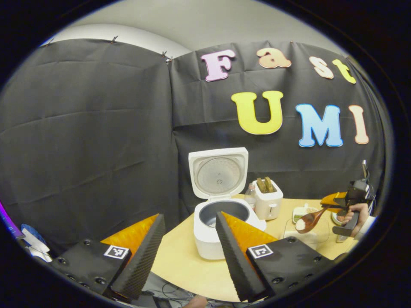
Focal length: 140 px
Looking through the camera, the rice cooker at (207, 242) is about 0.347 m away.
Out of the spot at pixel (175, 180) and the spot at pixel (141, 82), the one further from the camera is the spot at pixel (175, 180).
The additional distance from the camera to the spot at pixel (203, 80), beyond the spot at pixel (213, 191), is 0.368 m.
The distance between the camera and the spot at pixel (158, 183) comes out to 0.987 m.
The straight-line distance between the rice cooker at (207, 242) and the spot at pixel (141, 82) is 1.191 m.
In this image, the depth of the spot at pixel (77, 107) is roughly 0.445 m.
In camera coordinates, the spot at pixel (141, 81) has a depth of 0.848 m.
